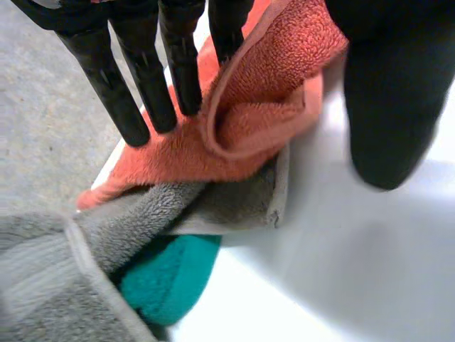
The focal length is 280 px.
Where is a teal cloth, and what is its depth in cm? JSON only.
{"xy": [171, 278], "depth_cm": 15.3}
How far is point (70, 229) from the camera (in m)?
0.165
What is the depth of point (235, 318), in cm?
13.7
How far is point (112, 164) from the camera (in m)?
0.543
